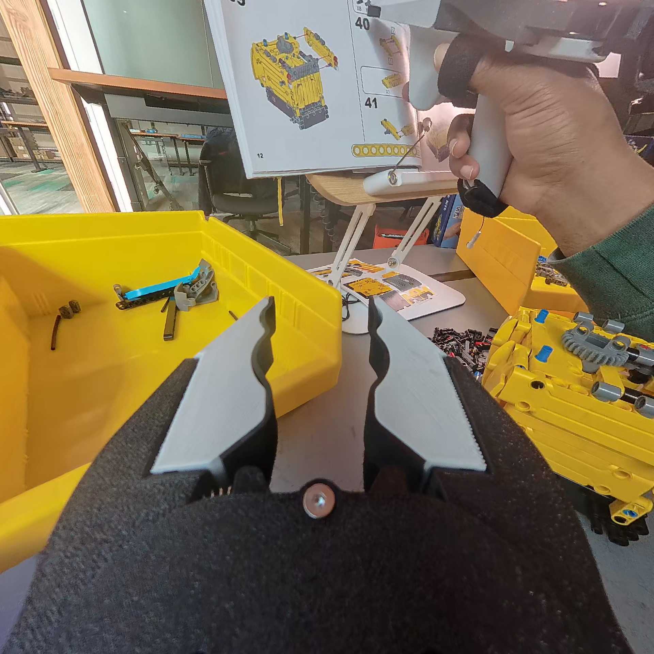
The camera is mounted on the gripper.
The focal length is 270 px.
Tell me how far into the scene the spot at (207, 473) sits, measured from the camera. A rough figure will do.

Roughly 6 cm.

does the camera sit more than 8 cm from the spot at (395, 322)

Yes.

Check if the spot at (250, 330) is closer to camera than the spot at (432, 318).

Yes.

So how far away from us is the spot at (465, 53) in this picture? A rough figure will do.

Roughly 17 cm.

